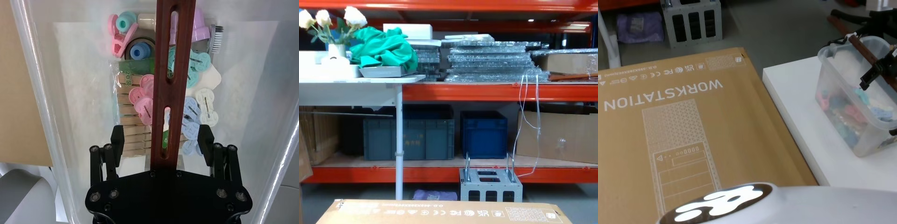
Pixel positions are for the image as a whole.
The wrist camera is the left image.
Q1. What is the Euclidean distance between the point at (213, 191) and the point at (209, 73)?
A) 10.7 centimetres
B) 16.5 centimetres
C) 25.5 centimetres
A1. B)

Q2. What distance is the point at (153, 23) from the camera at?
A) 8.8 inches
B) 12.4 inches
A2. A)

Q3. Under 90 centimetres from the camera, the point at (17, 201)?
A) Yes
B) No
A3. A)

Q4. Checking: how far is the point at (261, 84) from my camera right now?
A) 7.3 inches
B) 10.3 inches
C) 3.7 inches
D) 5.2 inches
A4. B)

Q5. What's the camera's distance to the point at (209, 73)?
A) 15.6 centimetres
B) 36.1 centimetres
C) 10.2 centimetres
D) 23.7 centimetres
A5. D)

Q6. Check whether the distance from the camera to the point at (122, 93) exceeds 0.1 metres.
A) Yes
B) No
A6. A)

